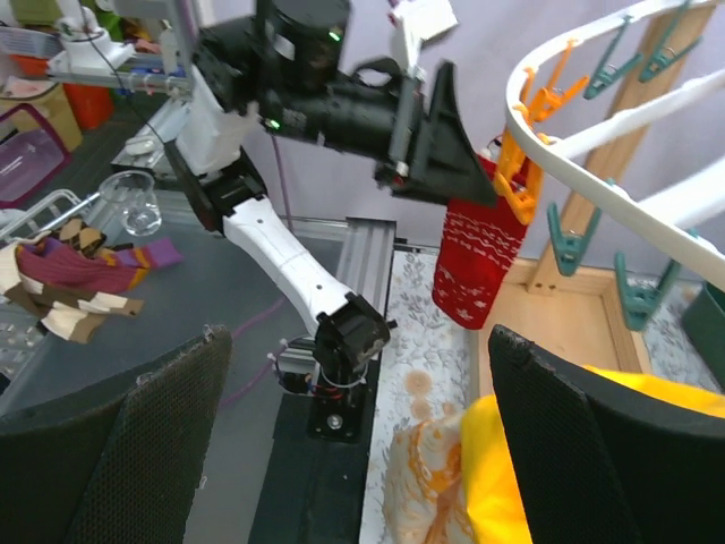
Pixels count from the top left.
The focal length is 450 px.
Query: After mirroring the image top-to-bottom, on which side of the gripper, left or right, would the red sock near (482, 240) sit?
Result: right
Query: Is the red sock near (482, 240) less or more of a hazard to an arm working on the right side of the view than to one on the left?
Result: more
